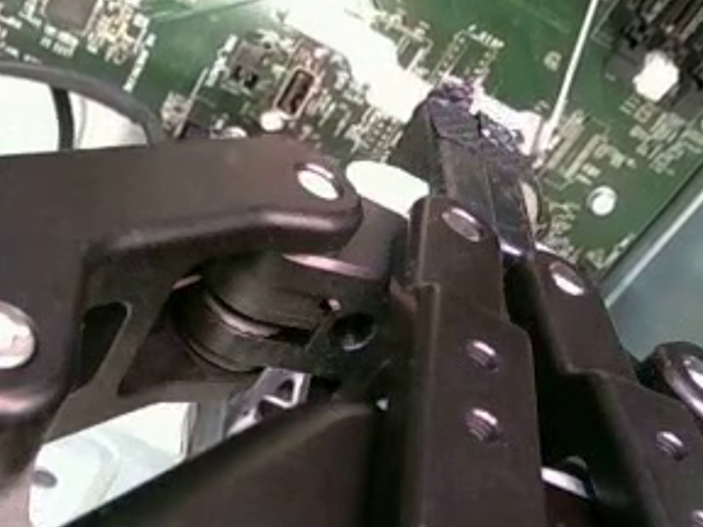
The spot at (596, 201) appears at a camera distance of 26.2 centimeters.
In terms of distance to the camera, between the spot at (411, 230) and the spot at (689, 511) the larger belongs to the spot at (411, 230).
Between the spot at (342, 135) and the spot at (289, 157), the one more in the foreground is the spot at (289, 157).
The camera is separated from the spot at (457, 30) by 23.9 centimeters.
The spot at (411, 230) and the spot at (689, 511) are 4.8 centimeters apart.
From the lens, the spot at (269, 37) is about 24.2 centimeters away.
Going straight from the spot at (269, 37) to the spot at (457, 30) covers 4.7 centimeters.
